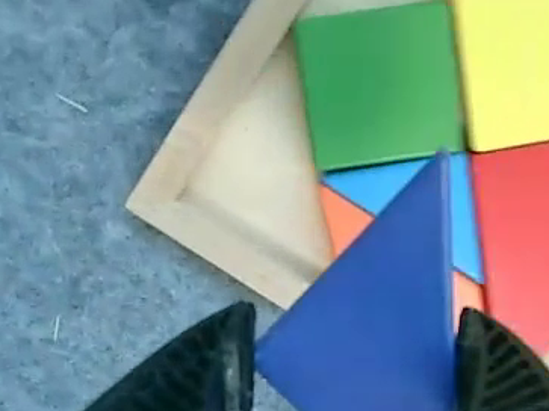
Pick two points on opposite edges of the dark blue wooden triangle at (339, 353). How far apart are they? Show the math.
True span ~ 3.3 cm
Edges: (256, 355), (454, 352)
Apparent span = sqrt((454 - 256)**2 + (355 - 352)**2) = 198 px
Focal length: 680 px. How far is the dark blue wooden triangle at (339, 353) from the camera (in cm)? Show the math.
Depth = focal length * true span / apparent span = 680 * 3.3 / 198 = 11.3 cm
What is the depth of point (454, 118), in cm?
15.9
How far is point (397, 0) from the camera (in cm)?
15.9
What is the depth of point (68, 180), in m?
0.175
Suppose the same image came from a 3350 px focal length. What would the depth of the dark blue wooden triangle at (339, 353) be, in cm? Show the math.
Depth = focal length * true span / apparent span = 3350 * 3.3 / 198 = 55.8 cm
